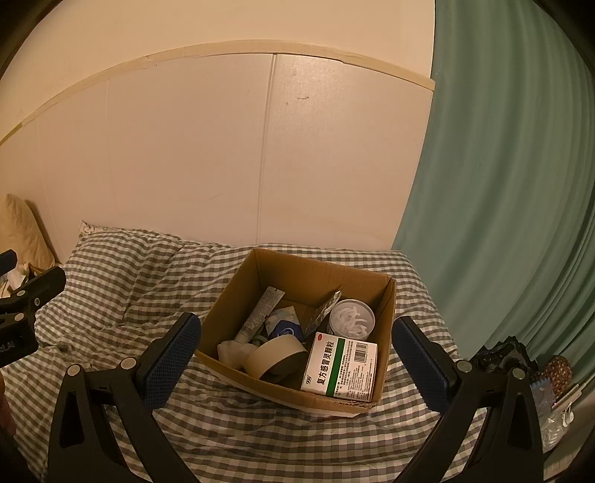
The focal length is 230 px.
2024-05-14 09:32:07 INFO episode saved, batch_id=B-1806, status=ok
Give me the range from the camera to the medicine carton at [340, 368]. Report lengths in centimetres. About 22.7cm
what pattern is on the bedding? dark and white checks
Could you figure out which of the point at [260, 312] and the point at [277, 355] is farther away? The point at [260, 312]
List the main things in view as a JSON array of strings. ["open cardboard box", "white and green medicine box", "roll of tape", "round white tub", "checked bedding", "pillow", "green curtain", "gripper jaws"]
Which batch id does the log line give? The batch id in the log is B-1806.
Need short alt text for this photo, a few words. Open box of small items on a bed
